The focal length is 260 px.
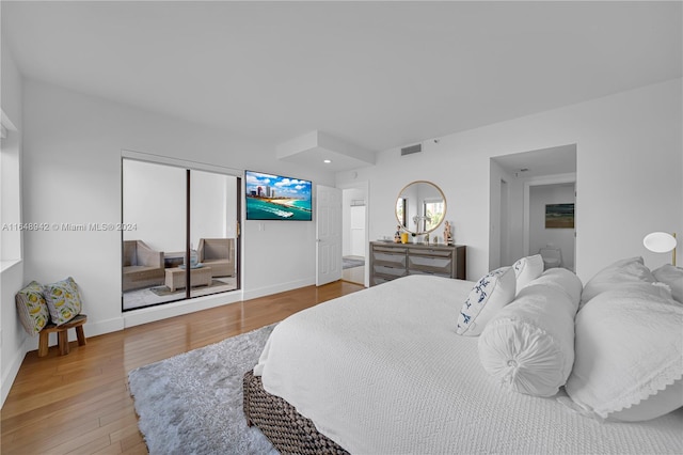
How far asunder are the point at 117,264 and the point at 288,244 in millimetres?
2424

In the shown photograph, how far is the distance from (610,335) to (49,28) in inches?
138

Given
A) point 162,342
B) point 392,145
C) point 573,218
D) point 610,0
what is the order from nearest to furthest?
point 610,0
point 162,342
point 392,145
point 573,218

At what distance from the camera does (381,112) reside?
3.24 m

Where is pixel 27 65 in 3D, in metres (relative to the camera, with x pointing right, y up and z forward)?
(-2.70, 1.39, 2.25)

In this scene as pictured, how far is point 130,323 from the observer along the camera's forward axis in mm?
3041

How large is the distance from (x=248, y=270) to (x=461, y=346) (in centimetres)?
365

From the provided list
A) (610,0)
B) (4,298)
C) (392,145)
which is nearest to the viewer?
(610,0)

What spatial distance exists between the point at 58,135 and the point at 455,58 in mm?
3816

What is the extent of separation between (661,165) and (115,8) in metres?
4.70

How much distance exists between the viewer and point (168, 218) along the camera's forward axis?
4309 mm

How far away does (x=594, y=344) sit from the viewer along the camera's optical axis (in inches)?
32.2

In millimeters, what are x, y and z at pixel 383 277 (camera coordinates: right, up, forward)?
(716, -843, 4449)

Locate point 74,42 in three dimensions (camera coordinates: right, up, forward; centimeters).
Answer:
(-202, 140, 198)

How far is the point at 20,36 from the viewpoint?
1.92 metres

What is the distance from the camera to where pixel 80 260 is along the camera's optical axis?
2.73 meters

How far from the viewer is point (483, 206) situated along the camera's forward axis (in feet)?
12.3

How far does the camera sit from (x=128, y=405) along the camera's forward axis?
176 centimetres

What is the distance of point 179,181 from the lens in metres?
4.05

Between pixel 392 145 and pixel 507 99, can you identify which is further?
pixel 392 145

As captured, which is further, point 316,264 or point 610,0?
point 316,264

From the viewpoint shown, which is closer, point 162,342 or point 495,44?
point 495,44

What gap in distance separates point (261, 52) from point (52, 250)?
2.78 meters
